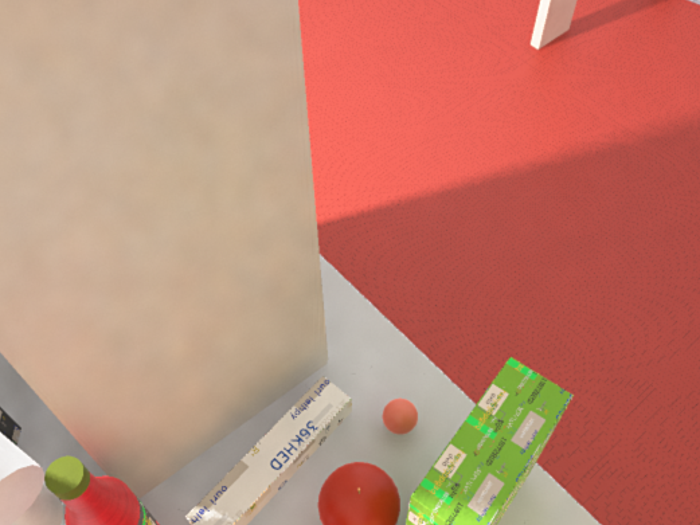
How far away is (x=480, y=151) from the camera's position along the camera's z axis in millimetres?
2072

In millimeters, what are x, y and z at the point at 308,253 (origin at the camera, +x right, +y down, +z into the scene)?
(-39, -9, 688)

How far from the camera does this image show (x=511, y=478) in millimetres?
586

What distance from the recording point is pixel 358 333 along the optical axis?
91.0 centimetres

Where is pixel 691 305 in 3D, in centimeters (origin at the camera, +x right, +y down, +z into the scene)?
(82.1, 10.3, 177.7)

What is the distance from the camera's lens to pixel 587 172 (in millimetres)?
2021

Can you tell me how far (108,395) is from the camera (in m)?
0.628

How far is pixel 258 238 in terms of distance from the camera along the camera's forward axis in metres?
0.620

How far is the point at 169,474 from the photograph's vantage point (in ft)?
2.649

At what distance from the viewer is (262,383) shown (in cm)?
80.7

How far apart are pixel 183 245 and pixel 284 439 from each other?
315 mm

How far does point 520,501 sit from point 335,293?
334mm

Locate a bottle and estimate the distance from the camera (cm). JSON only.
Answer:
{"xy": [108, 518], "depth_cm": 62.9}

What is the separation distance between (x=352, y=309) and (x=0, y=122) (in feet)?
1.910

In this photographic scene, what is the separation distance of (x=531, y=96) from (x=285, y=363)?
162.4cm

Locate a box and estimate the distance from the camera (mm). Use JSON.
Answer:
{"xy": [480, 474], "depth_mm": 588}
